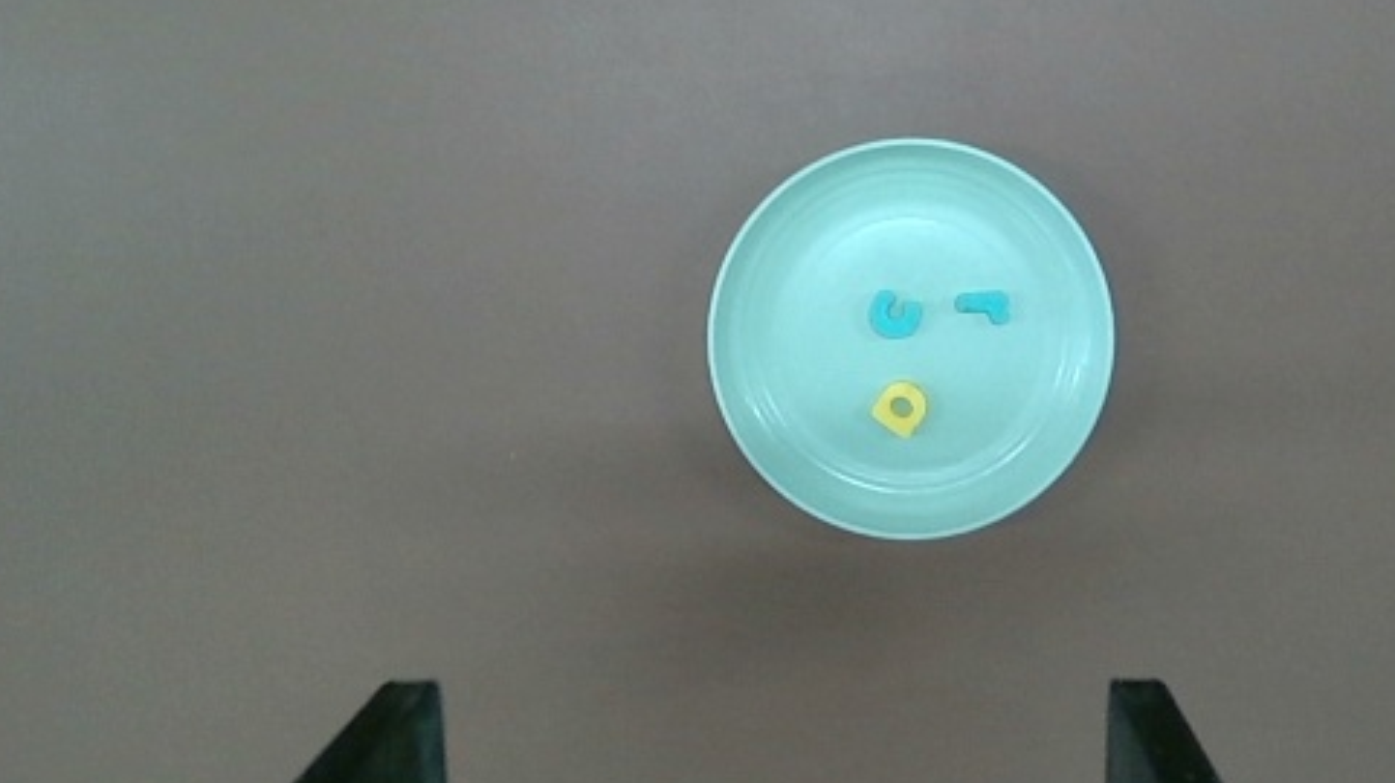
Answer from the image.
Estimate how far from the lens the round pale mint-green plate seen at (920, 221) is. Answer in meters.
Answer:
Approximately 0.563 m
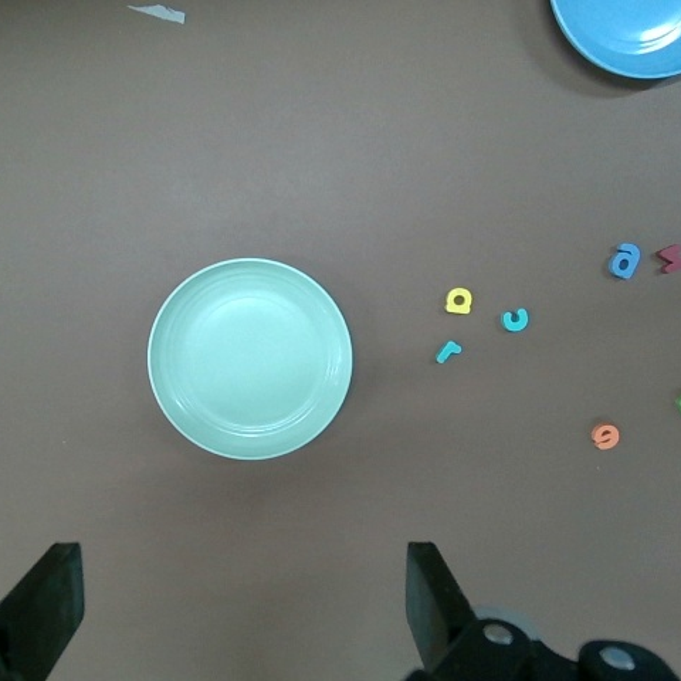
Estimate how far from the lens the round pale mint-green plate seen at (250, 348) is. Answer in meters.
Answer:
Approximately 0.550 m
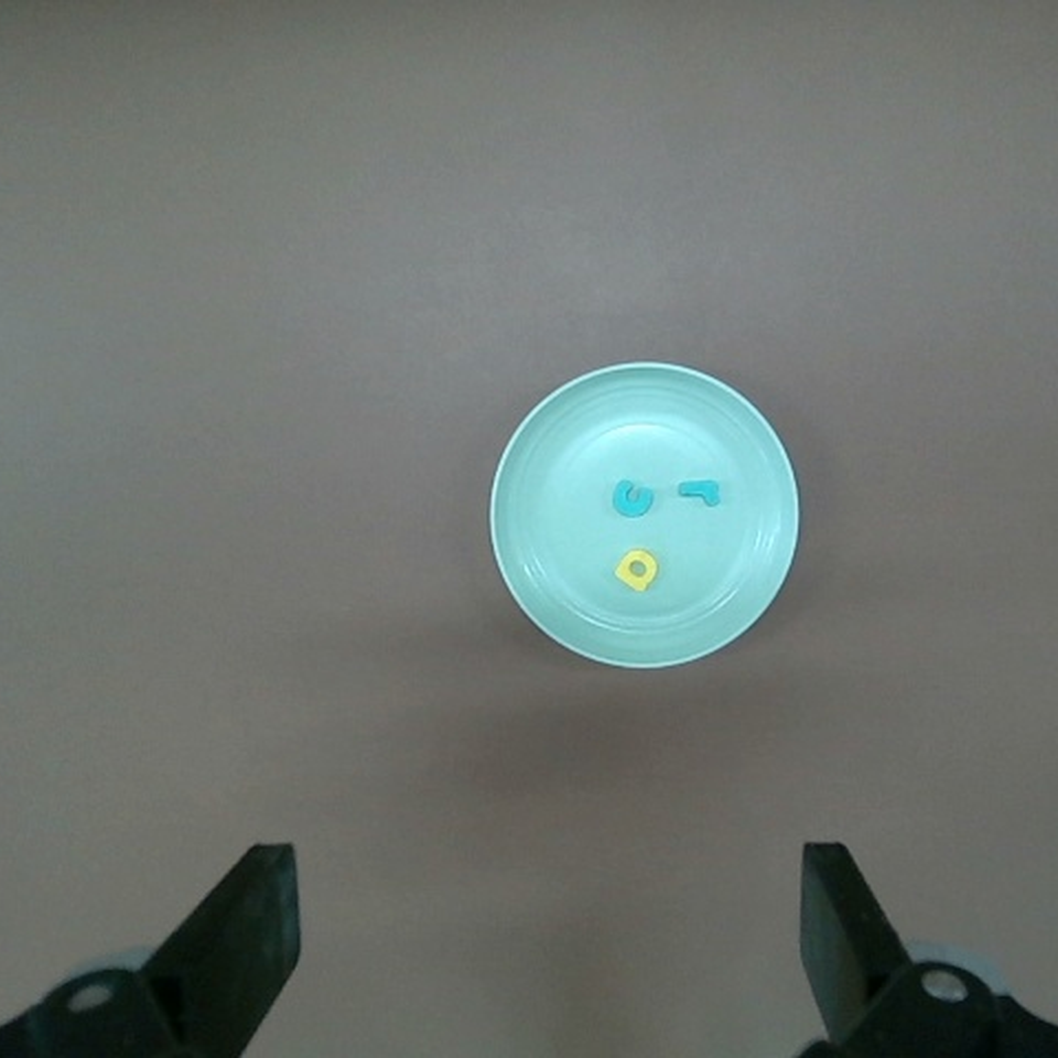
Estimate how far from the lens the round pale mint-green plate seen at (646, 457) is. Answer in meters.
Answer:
Approximately 0.563 m
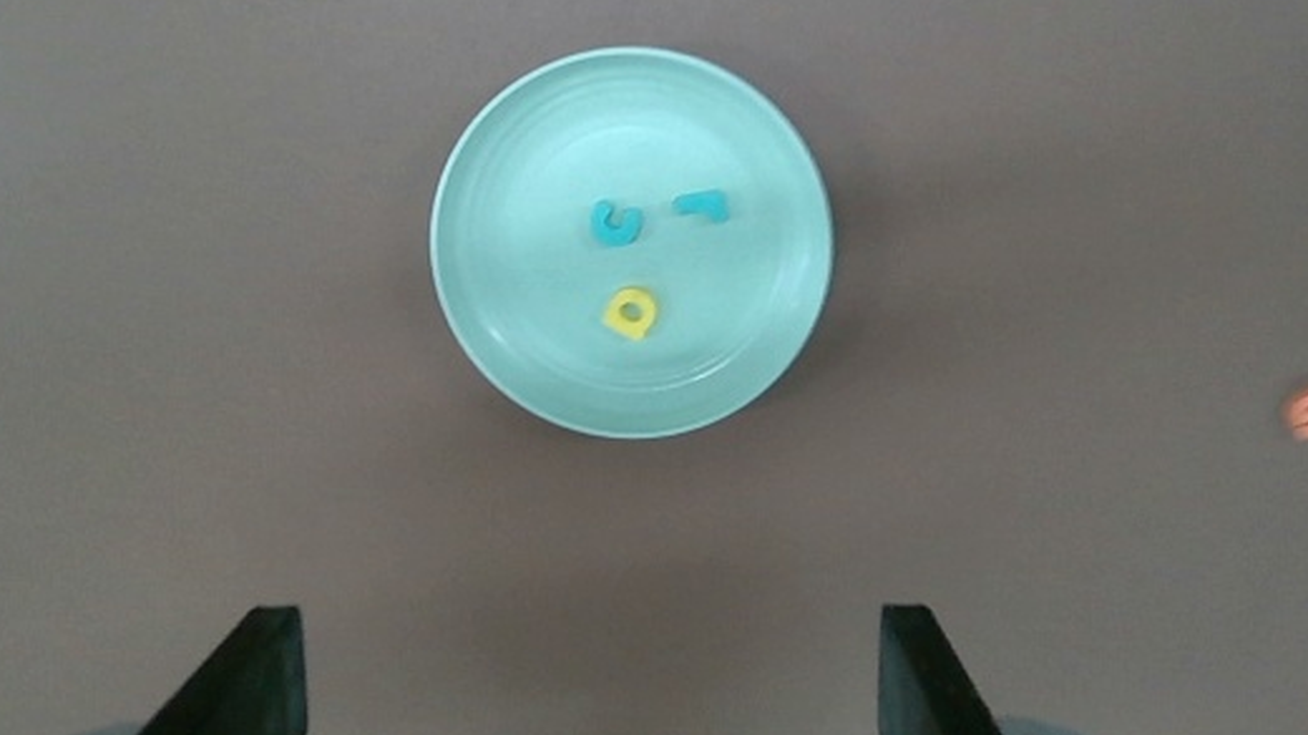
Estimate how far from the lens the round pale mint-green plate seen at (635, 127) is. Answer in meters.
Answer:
Approximately 0.489 m
